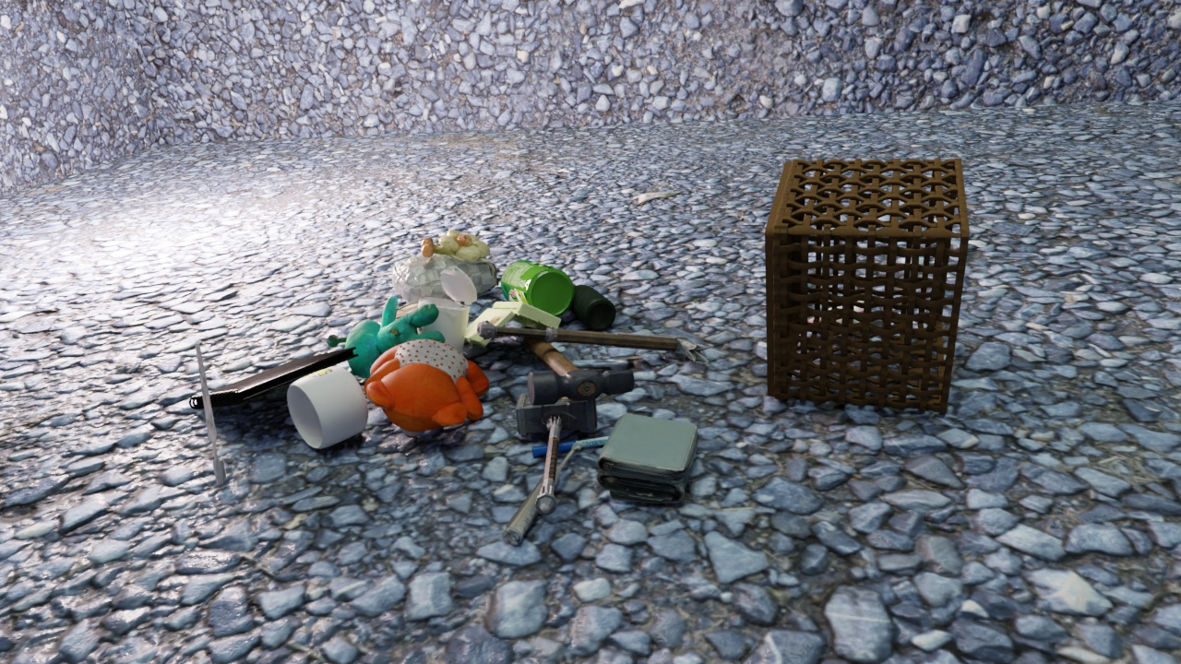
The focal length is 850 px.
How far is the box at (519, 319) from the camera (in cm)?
128.0
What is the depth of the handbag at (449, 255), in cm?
150.3
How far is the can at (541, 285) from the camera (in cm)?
140.2
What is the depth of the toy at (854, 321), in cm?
126.2
